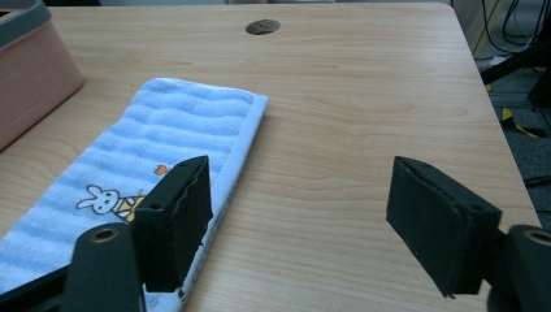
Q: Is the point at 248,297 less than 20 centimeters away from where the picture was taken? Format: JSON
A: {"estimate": true}
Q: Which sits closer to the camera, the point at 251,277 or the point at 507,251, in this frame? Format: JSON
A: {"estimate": "point at 507,251"}
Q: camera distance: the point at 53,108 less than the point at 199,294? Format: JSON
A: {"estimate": false}
